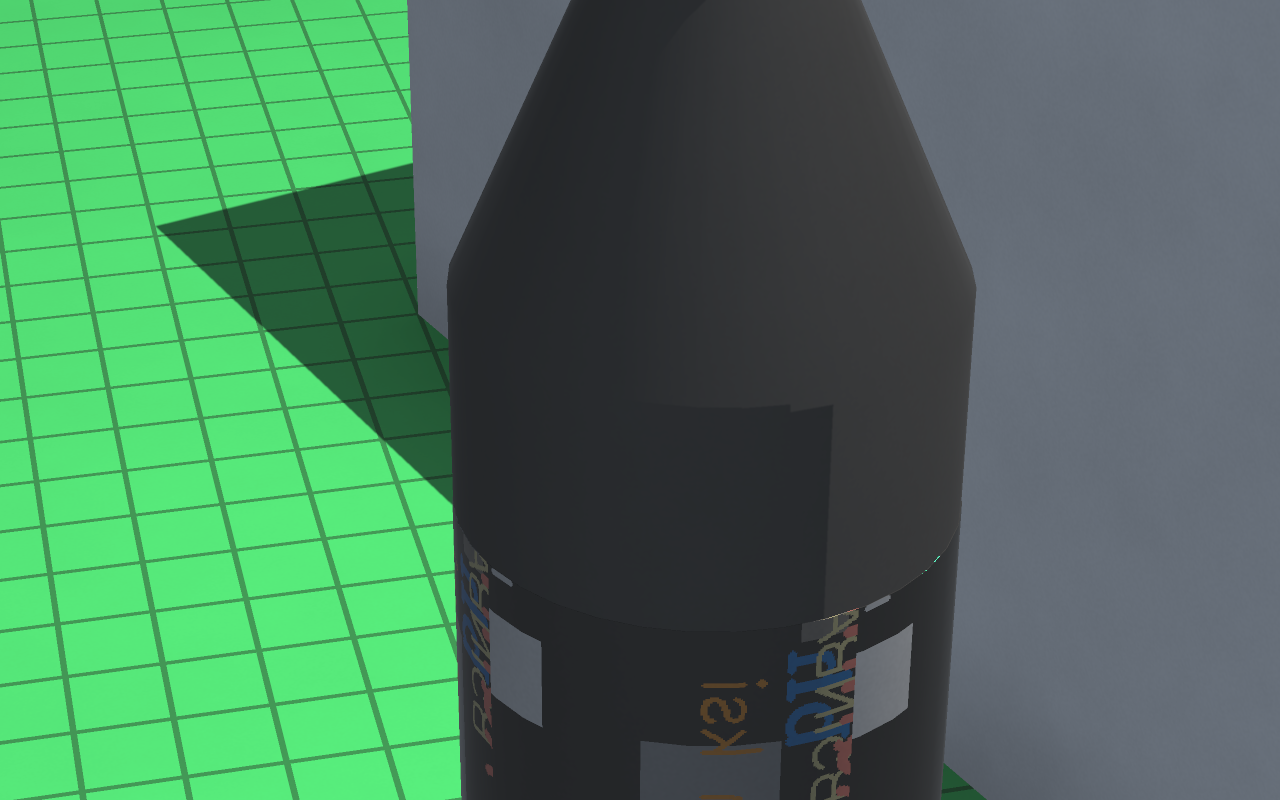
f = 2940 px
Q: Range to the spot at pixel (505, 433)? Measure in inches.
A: 16.0 in
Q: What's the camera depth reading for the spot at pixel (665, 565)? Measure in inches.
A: 15.8 in
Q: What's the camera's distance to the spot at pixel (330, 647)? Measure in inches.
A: 26.3 in
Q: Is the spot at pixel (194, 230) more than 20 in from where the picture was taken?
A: yes
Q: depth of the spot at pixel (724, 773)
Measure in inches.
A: 16.5 in
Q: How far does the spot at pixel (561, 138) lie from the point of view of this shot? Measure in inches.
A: 15.6 in
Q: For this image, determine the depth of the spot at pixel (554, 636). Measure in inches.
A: 16.4 in
